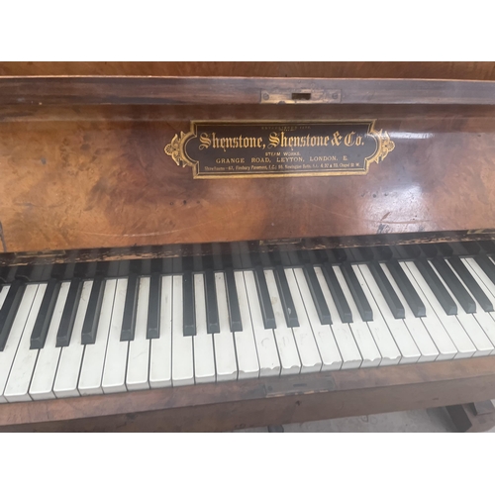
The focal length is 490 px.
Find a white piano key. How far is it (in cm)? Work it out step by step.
Pixel: (49, 353)
Endpoints: (39, 399), (64, 282)
Span in pixels = √((64 − 39)² + (399 − 282)²) = 120 px
Physical span ≈ 12.9 cm
Depth = focal length × physical span / span in pixels = 490 × 12.9 / 120 = 52.7 cm
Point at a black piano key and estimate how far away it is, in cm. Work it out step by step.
Pixel: (45, 314)
Endpoints: (35, 347), (55, 279)
Span in pixels = √((55 − 35)² + (347 − 279)²) = 71 px
Physical span ≈ 8.1 cm
Depth = focal length × physical span / span in pixels = 490 × 8.1 / 71 = 55.9 cm
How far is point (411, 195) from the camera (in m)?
0.568
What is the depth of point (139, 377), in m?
0.526
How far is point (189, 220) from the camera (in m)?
0.546
